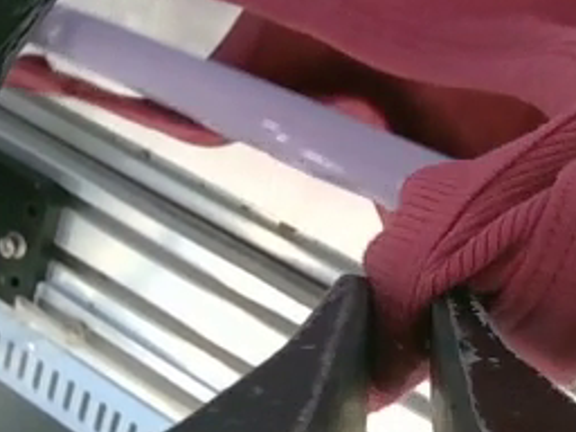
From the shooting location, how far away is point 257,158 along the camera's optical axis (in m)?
0.393

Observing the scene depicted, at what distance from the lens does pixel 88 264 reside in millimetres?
457

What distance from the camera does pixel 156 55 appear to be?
0.627ft

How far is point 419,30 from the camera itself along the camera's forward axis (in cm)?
27.7

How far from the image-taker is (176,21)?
0.403 metres

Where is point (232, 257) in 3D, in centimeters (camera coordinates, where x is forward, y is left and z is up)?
(41.1, 2.4, -1.8)

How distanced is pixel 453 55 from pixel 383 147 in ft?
0.325

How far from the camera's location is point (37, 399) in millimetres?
490

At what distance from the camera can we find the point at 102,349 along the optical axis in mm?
459

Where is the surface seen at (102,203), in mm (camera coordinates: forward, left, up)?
(446, 88, 7)

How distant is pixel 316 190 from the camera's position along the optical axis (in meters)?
0.381

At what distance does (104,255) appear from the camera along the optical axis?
1.477ft

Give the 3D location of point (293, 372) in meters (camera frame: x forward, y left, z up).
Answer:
(0.101, -0.001, -0.017)

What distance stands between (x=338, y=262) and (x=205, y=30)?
118 mm
